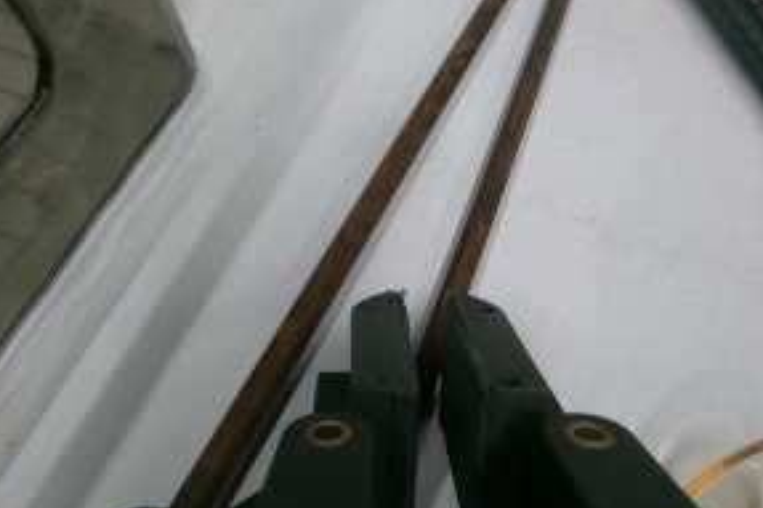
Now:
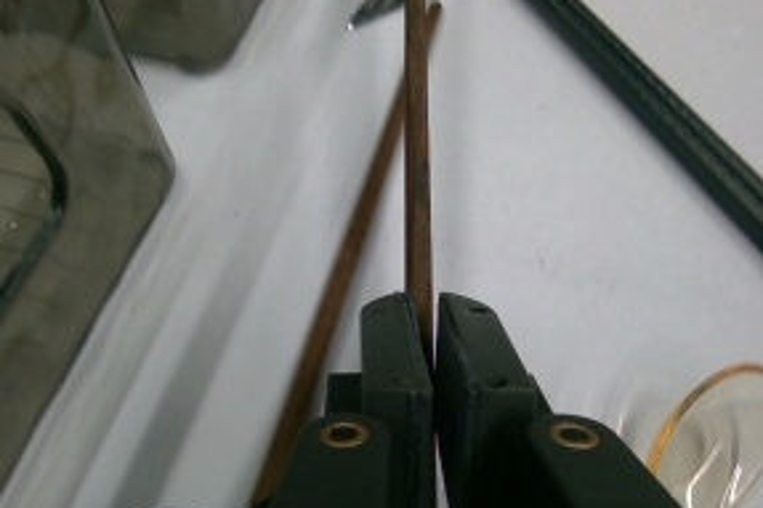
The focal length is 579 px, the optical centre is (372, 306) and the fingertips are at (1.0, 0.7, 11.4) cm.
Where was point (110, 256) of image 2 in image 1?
[112, 157]
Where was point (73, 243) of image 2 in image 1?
[67, 134]
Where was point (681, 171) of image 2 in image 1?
out of view
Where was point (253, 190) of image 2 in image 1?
[278, 102]
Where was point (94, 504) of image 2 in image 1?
[65, 418]
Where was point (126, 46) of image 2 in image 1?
out of view
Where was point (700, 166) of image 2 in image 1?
out of view
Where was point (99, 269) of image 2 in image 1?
[99, 170]
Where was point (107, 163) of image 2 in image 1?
[111, 50]
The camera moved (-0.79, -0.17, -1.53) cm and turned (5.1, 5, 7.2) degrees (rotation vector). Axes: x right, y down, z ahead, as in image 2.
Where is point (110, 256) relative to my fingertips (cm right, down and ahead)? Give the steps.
Match in image 1: (112, 157)
Lens distortion: small
Without the rotation = (112, 157) rotated by (-5.1, -5, -7.2) degrees = (40, 243)
Parallax in x = 40 − 110 = -70 px
Pixels from centre = 40 − 372 = -332 px
Depth = (focal length × move right − pixels from centre × move ahead) ÷ parallax = (579 × (-0.79) − (-332) × (-1.53)) ÷ (-70) = (-457.41 − 507.96) ÷ (-70) = -965.37 ÷ (-70) = 13.8 cm
Right of the camera = (x − centre x) × depth ÷ focal length = (110 − 372) × 13.8 ÷ 579 = -6.2 cm
Down from the camera = (y − centre y) × depth ÷ focal length = (256 − 306) × 13.8 ÷ 579 = -1.2 cm
Offset = (right, down, depth) − fingertips = (-6.2, -1.2, 13.8) − (1.0, 0.7, 11.4) = (-7.2, -1.9, 2.4) cm
Would closing now pinch that exact spot? no
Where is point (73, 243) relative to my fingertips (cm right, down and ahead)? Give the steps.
Match in image 1: (67, 134)
Lens distortion: small
Without the rotation = (67, 134) rotated by (-5.1, -5, -7.2) degrees = (-11, 225)
Parallax in x = -11 − 73 = -84 px
Pixels from centre = -11 − 372 = -383 px
Depth = (focal length × move right − pixels from centre × move ahead) ÷ parallax = (579 × (-0.79) − (-383) × (-1.53)) ÷ (-84) = (-457.41 − 585.99) ÷ (-84) = -1043.4 ÷ (-84) = 12.4 cm
Right of the camera = (x − centre x) × depth ÷ focal length = (73 − 372) × 12.4 ÷ 579 = -6.4 cm
Down from the camera = (y − centre y) × depth ÷ focal length = (243 − 306) × 12.4 ÷ 579 = -1.3 cm
Offset = (right, down, depth) − fingertips = (-6.4, -1.3, 12.4) − (1.0, 0.7, 11.4) = (-7.4, -2.0, 1.0) cm
Would closing now pinch that exact spot? no
